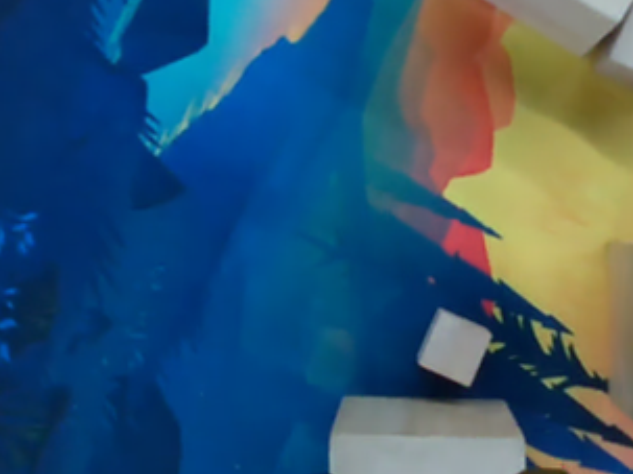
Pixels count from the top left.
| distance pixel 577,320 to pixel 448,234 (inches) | 2.3 |
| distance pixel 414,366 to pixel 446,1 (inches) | 5.3 |
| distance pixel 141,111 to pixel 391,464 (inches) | 6.2 |
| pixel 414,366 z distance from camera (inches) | 13.6 |
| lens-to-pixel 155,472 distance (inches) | 13.9 |
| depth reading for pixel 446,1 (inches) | 13.4 |
